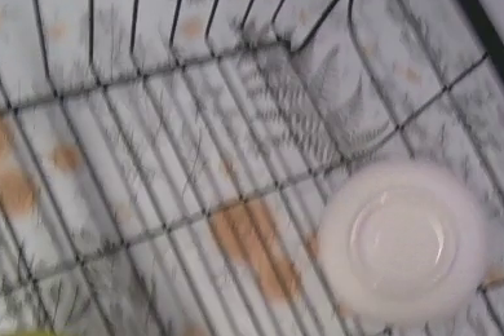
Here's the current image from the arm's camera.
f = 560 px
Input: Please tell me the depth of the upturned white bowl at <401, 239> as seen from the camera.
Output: 12in
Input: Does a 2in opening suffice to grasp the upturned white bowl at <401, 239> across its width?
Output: no
